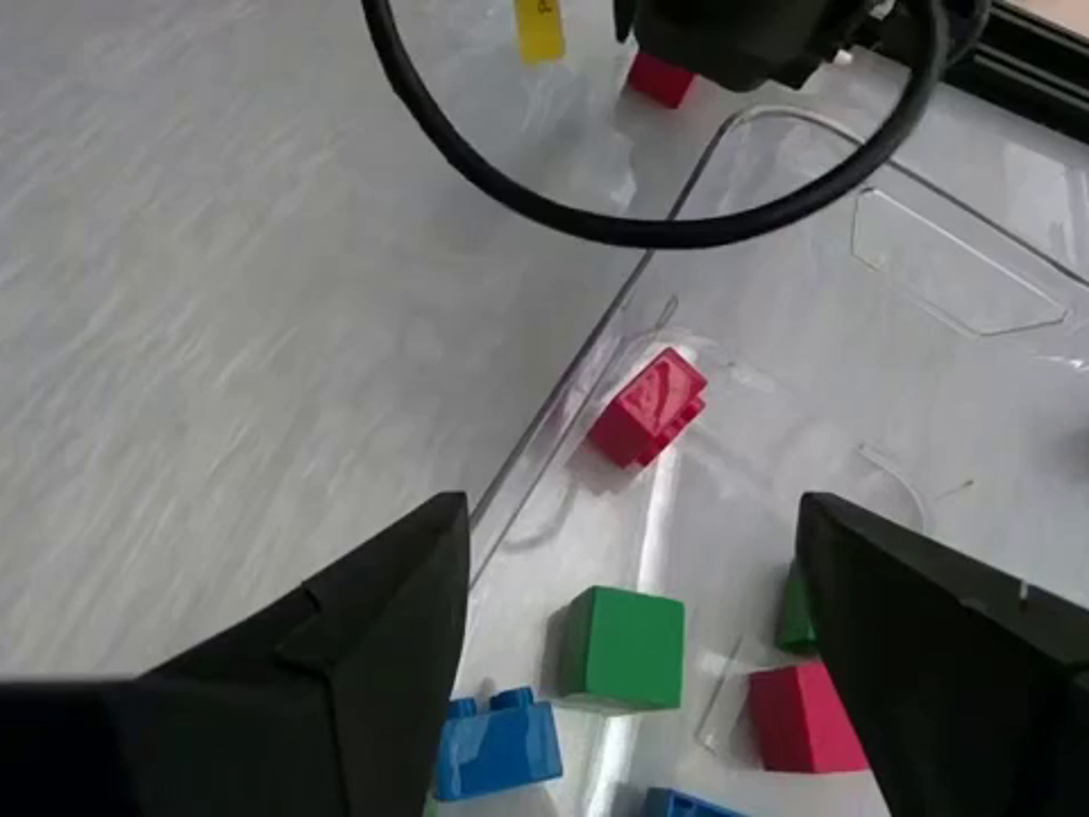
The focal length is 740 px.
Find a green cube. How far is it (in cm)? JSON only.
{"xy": [625, 638], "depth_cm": 22.0}
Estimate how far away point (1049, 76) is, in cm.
42.2
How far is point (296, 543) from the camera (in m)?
0.232
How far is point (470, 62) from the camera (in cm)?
33.8
